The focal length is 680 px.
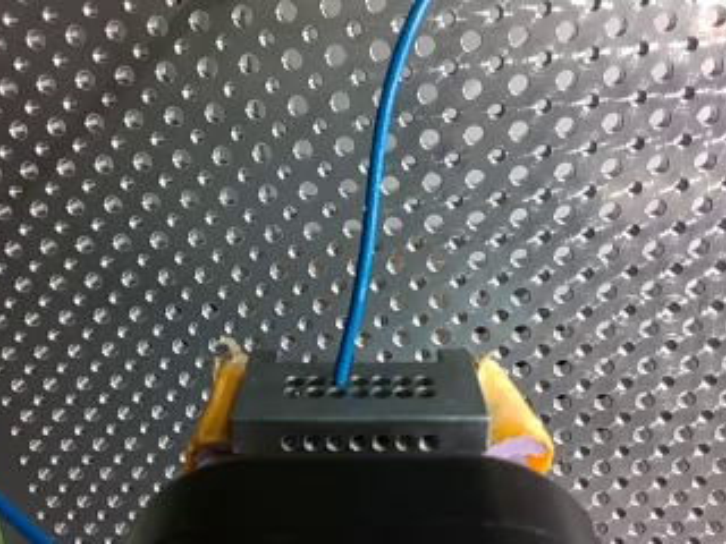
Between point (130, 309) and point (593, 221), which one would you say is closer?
point (593, 221)

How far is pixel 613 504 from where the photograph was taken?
372mm

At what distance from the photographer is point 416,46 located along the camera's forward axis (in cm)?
30.4

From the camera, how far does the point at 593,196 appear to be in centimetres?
31.9

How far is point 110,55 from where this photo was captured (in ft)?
1.044

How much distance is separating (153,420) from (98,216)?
0.120 meters

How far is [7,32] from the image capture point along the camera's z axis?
1.047 feet

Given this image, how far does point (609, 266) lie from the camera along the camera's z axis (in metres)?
0.329

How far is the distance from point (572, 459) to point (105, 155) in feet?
0.941

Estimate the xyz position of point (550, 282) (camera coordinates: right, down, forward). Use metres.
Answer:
(0.091, 0.005, 0.334)

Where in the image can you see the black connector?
(359, 400)

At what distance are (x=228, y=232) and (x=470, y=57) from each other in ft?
0.466

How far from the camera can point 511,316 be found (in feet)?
1.120

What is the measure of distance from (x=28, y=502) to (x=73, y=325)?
0.130m

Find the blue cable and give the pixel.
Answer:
(375, 193)

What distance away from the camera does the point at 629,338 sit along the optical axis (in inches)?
13.38

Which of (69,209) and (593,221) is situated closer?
(593,221)

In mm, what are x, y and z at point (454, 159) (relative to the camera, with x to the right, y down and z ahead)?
(43, -52, 322)

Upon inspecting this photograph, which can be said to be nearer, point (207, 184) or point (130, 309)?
point (207, 184)
